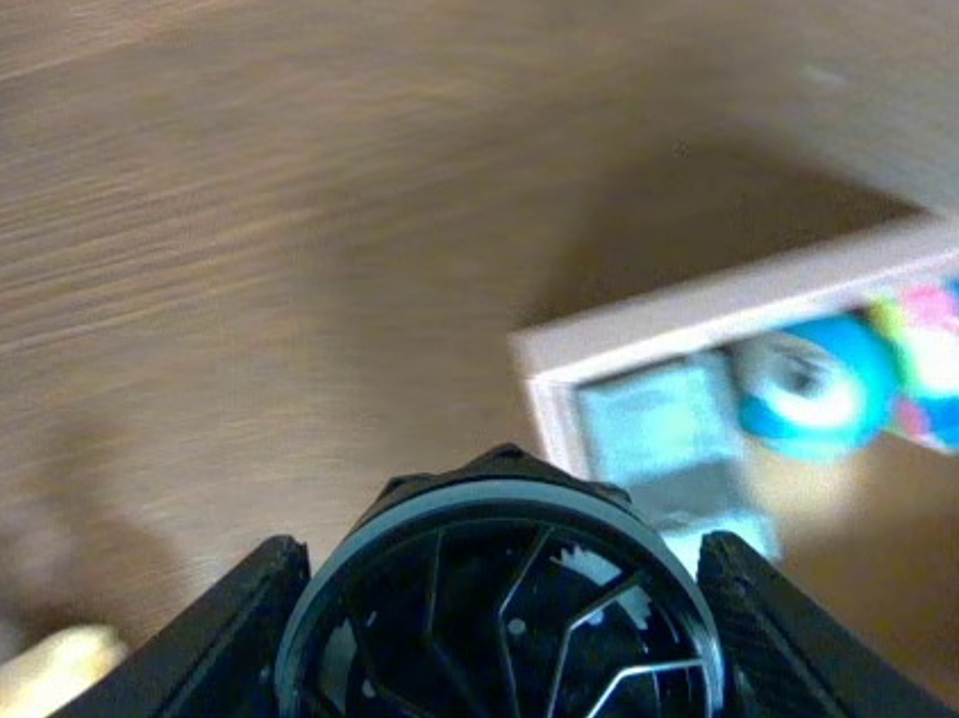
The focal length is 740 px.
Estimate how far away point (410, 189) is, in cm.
29.7
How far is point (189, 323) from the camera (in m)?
0.30
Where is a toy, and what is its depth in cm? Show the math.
Location: (816, 369)
Opposite edges: (739, 406), (895, 375)
Size in pixels = sqrt((895 - 739)^2 + (406 - 375)^2) = 159 px
Physical size: about 5.3 cm
Distance from the camera = focal length * physical size / size in pixels = 740 * 5.3 / 159 = 24.7 cm
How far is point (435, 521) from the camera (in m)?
0.08
